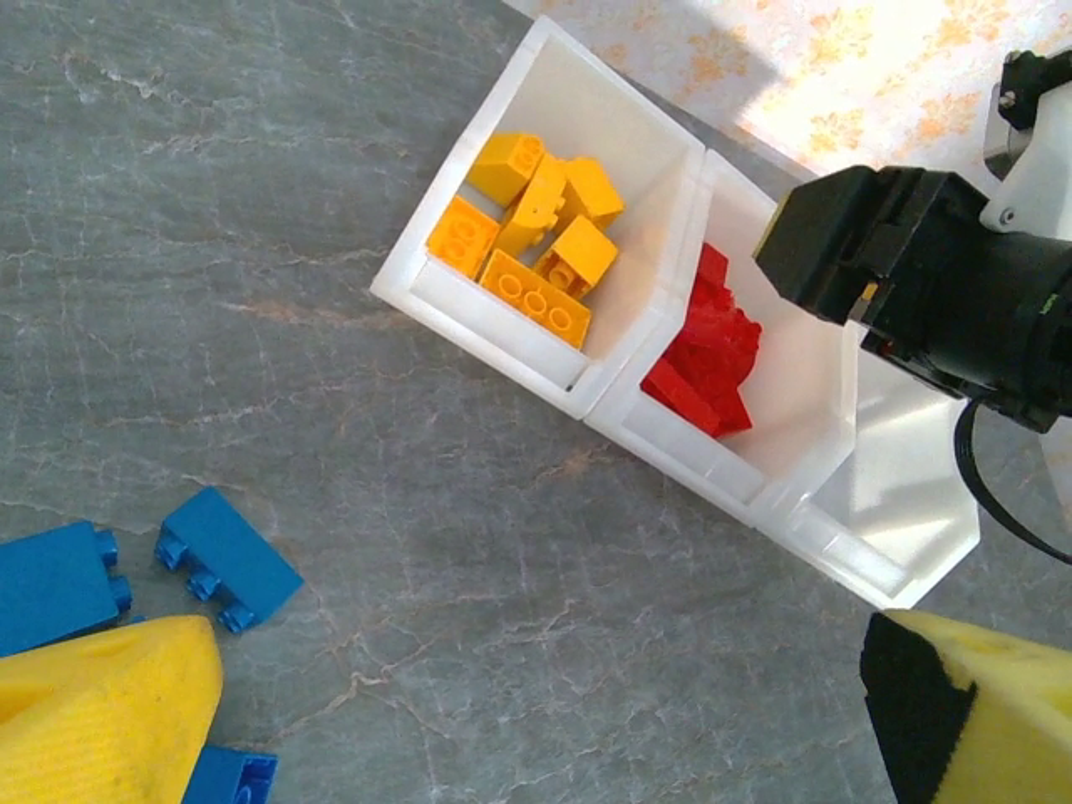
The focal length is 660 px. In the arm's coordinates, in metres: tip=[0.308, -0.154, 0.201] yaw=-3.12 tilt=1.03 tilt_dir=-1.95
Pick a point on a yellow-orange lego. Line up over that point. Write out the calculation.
Yellow-orange lego: pixel (526, 292)
Spot straight below the gripper: (260, 698)
Offset right in the picture ≈ 0.099 m
Offset up in the picture ≈ 0.201 m
Picture right, in the arm's axes = (cos(yaw), sin(yaw)) = (cos(-3.12), sin(-3.12)) = (-1.000, -0.022)
Picture up, in the arm's axes = (-sin(yaw), cos(yaw)) = (0.022, -1.000)
Move = offset right × picture right + offset up × picture up = 0.099 × (-1.000, -0.022) + 0.201 × (0.022, -1.000) = (-0.095, -0.203) m
Target = tip + move = (0.308, -0.154) + (-0.095, -0.203) = (0.213, -0.357) m
Distance to move = √((-0.095)² + (-0.203)²) = 0.224 m
Already lined up (within 0.02 m)? 0.224 ≥ 0.02, so no
